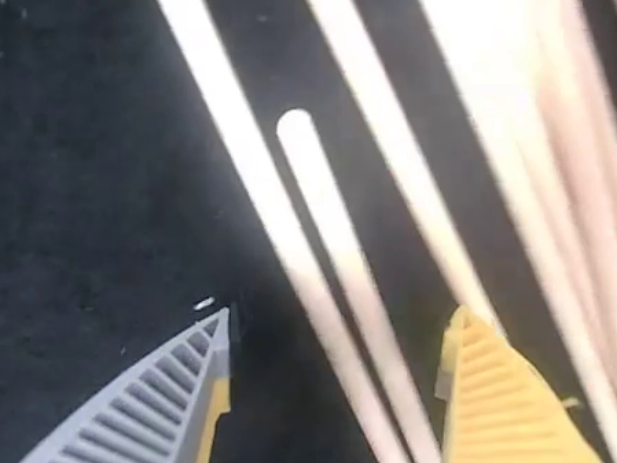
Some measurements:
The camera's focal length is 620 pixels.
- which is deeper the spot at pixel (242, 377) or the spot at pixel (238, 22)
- the spot at pixel (242, 377)
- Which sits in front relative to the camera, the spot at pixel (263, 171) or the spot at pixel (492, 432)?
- the spot at pixel (492, 432)
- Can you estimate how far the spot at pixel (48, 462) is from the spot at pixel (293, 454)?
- 7.4 cm
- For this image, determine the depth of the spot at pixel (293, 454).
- 14.9 cm
